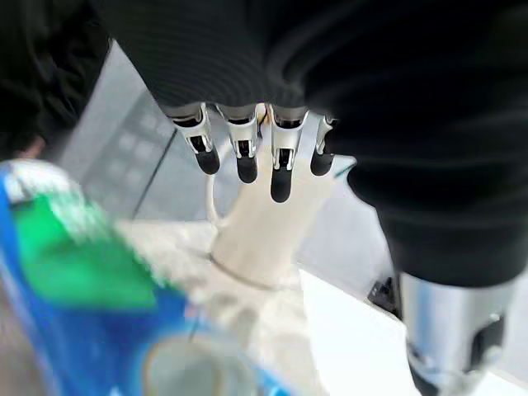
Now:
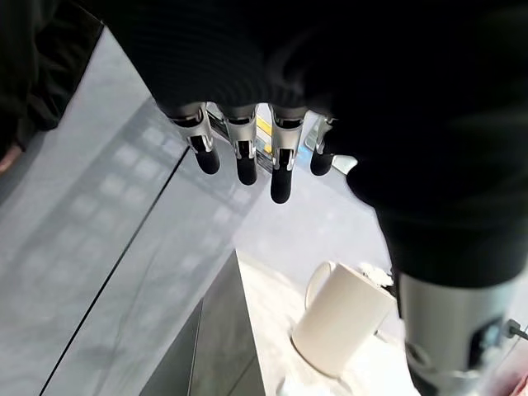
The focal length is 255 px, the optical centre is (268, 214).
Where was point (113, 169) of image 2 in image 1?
[117, 155]
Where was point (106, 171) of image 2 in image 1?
[111, 157]
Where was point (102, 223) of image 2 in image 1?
[107, 205]
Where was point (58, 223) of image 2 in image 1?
hidden
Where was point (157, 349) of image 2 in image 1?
hidden
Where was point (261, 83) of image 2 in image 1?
on the gripper
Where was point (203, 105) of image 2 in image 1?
on the gripper
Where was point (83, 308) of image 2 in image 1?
hidden
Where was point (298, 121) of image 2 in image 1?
on the gripper
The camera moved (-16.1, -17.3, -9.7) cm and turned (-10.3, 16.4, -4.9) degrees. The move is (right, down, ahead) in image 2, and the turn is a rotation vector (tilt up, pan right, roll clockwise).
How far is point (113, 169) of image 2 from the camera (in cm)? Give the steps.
Match in image 1: (117, 155)
Lens distortion: small
With the camera's turn undone = (117, 155) rotated by (10.3, -16.4, 4.9) degrees = (-14, 58)
Parallax in x = -14 - 113 = -127 px
Pixels from centre = -14 - 268 = -282 px
Depth = (focal length * move right - pixels from centre * move ahead) / parallax = (255 * (-16.1) - (-282) * (-9.7)) / (-127) = (-4105.5 - 2735.4) / (-127) = -6840.9 / (-127) = 53.9 cm
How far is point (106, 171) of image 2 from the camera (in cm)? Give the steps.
Match in image 1: (111, 157)
Lens distortion: small
With the camera's turn undone = (111, 157) rotated by (10.3, -16.4, 4.9) degrees = (-25, 59)
Parallax in x = -25 - 106 = -131 px
Pixels from centre = -25 - 268 = -293 px
Depth = (focal length * move right - pixels from centre * move ahead) / parallax = (255 * (-16.1) - (-293) * (-9.7)) / (-131) = (-4105.5 - 2842.1) / (-131) = -6947.6 / (-131) = 53.0 cm
